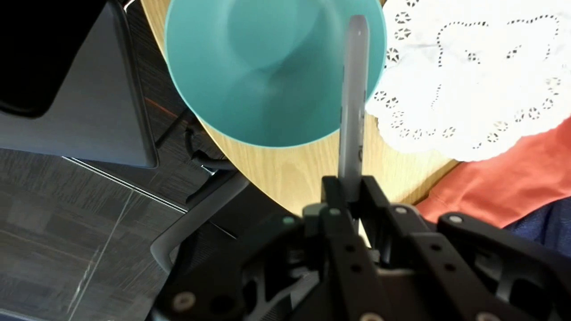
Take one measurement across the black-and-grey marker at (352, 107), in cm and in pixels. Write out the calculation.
Real size ≈ 1.0 cm
Opposite edges: (341, 107), (364, 109)
Apparent size = sqrt((364 - 341)^2 + (109 - 107)^2) = 23 px
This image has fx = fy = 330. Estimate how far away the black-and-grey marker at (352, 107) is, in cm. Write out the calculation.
Distance from the camera = focal length * real size / apparent size = 330 * 1.0 / 23 = 14.3 cm
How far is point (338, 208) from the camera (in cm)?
13.0
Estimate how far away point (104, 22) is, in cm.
48.1
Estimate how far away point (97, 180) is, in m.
1.35
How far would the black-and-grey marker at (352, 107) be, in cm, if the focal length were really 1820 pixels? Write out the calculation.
Distance from the camera = focal length * real size / apparent size = 1820 * 1.0 / 23 = 79.1 cm
